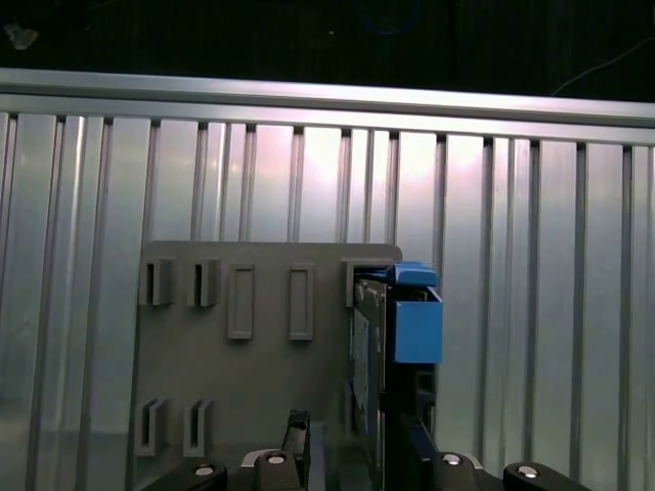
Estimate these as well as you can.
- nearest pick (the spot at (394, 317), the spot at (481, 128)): the spot at (394, 317)
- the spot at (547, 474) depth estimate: 9.6 cm
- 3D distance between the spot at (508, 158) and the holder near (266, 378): 26.8 cm
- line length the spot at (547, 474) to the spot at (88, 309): 33.6 cm
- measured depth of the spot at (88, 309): 32.5 cm
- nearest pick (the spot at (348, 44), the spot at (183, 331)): the spot at (183, 331)
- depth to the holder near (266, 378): 31.7 cm
